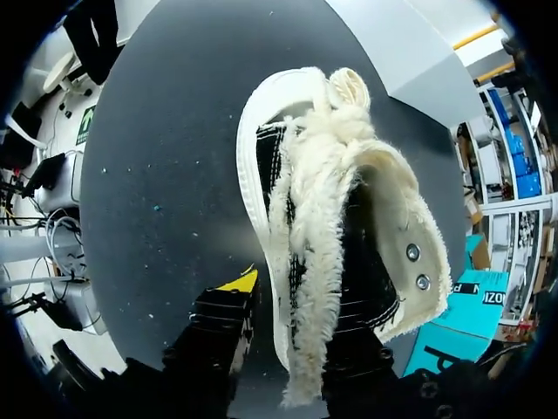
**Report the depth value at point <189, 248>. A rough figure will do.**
12 centimetres

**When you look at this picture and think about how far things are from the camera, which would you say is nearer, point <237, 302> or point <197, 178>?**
Point <237, 302>

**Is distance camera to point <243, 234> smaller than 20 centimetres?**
Yep

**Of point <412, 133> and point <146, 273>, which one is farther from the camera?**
Point <412, 133>

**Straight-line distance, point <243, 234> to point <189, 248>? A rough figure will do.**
4 centimetres

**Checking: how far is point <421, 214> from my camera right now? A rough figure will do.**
6 centimetres

